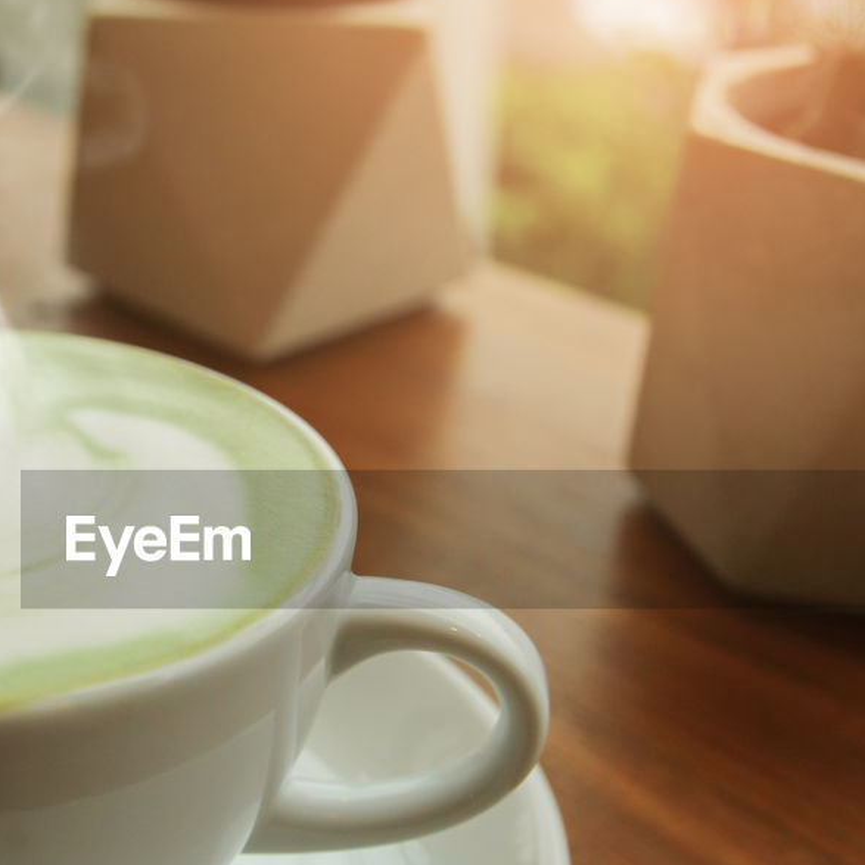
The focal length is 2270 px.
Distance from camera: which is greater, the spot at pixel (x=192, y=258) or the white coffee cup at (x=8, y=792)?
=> spot at pixel (x=192, y=258)
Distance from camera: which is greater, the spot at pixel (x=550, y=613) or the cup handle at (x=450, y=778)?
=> spot at pixel (x=550, y=613)
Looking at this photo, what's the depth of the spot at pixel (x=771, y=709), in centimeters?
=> 37
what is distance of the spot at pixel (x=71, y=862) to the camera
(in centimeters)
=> 27
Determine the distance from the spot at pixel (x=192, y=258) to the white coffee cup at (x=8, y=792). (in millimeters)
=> 236
